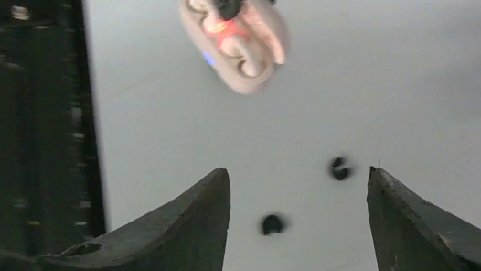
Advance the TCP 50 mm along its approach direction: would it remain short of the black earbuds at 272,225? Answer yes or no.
Yes

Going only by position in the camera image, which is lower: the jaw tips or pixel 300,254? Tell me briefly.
Pixel 300,254 is lower in the camera image.

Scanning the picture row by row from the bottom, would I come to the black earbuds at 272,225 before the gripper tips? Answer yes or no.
Yes.

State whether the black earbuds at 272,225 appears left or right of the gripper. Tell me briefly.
Going by the photo, left.

